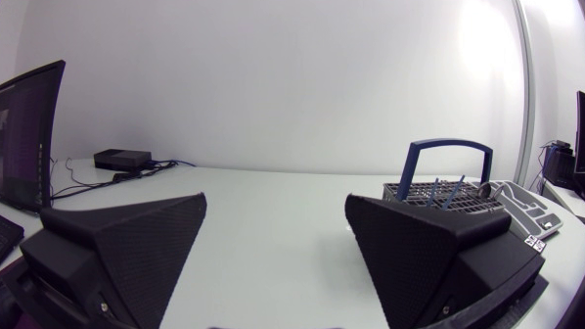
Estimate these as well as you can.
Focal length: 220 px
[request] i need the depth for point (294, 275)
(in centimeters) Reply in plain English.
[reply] Seen from the camera, point (294, 275) lies at a depth of 31.3 cm.
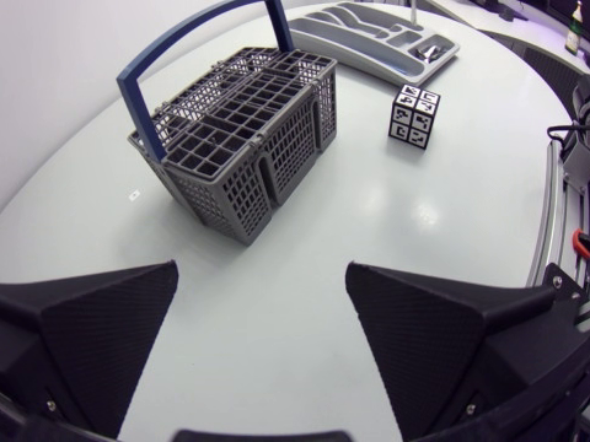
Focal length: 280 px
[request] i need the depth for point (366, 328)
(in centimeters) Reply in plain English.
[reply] Seen from the camera, point (366, 328) lies at a depth of 9.5 cm.
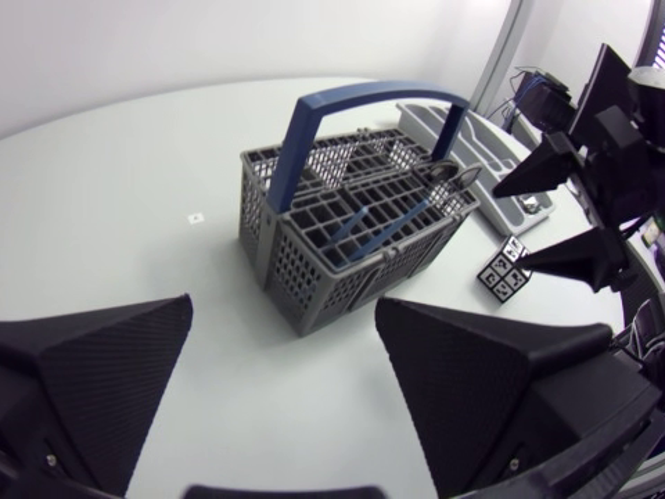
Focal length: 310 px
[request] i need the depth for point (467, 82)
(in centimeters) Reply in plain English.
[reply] Seen from the camera, point (467, 82) lies at a depth of 119.0 cm.
